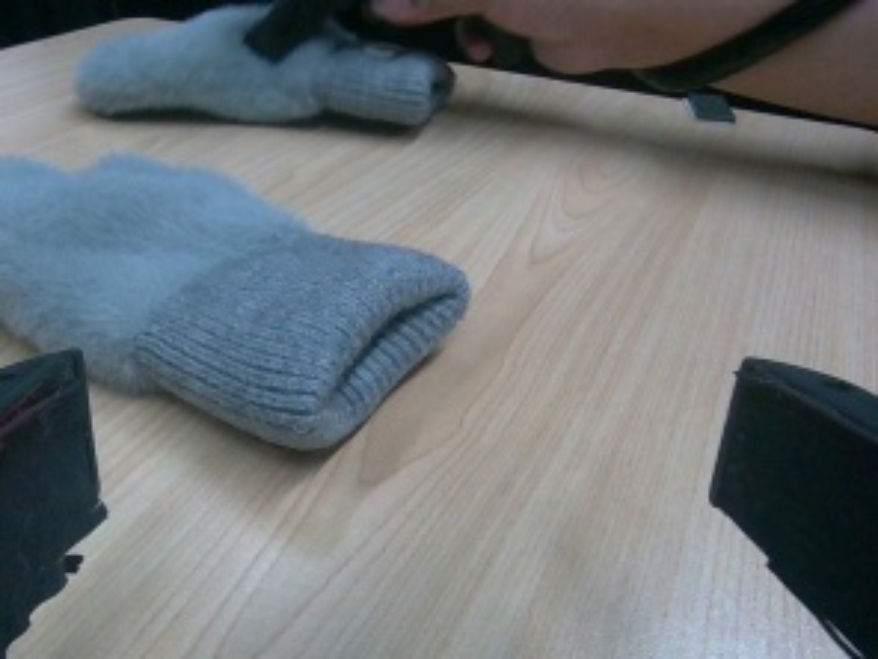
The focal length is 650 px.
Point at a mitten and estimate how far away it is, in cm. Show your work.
Location: (185, 66)
Endpoints: (84, 60), (446, 67)
Span in pixels = sqrt((446 - 84)^2 + (67 - 60)^2) = 362 px
Real span: about 20.9 cm
Depth = focal length * real span / span in pixels = 650 * 20.9 / 362 = 37.5 cm
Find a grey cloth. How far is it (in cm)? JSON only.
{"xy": [129, 259], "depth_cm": 21.2}
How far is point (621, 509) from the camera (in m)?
0.158
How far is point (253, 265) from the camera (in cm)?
19.4
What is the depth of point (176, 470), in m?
0.170
